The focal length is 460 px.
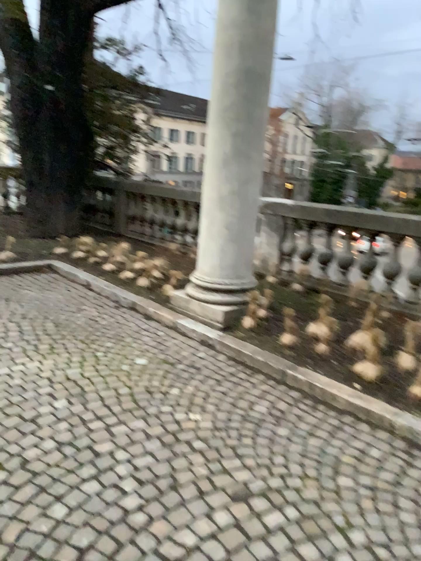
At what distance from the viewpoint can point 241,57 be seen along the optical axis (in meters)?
3.79

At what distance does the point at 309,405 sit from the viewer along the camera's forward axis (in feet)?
10.1

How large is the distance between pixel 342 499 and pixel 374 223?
121 inches

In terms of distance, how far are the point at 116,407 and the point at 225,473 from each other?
0.83 m

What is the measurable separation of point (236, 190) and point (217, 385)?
1674 millimetres

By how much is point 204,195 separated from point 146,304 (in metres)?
1.15

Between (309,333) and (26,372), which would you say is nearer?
(26,372)

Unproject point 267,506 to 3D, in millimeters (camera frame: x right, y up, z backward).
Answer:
(260, -1043, -2084)

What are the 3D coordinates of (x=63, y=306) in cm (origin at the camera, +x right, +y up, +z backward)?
(-138, -31, -438)

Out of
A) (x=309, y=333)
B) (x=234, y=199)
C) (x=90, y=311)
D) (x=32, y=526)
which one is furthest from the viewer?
(x=90, y=311)

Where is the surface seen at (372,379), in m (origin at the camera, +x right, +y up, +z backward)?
(1.15, -0.74, -3.28)

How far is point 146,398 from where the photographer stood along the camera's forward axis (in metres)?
2.93

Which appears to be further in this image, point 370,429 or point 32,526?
point 370,429

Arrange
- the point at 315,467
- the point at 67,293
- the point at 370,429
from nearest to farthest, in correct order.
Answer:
the point at 315,467 < the point at 370,429 < the point at 67,293

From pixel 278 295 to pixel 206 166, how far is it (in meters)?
1.45

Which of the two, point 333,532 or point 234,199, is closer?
point 333,532

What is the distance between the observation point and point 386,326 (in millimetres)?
4219

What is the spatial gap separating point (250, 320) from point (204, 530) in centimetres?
223

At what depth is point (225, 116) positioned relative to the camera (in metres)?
3.87

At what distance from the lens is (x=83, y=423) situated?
260cm

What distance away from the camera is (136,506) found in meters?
2.02

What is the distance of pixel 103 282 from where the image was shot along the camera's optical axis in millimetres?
4859

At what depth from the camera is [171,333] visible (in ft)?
13.5
